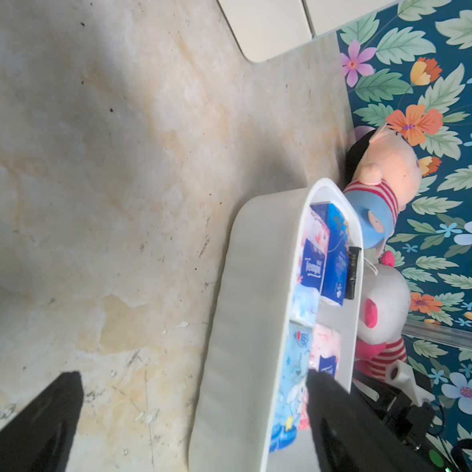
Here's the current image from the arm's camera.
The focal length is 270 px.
Sideways adjustment for the blue pack at column 336, row 272, in m? No need to be exact. right by 0.11 m
how far from the white storage box at column 242, row 367 are the gripper tips right now
(Unit: m) No need to be exact. approx. 0.08 m
How far in the gripper's pointing direction does the blue pack at column 336, row 272 lie beyond the fingertips, in m? No need to be exact. approx. 0.12 m
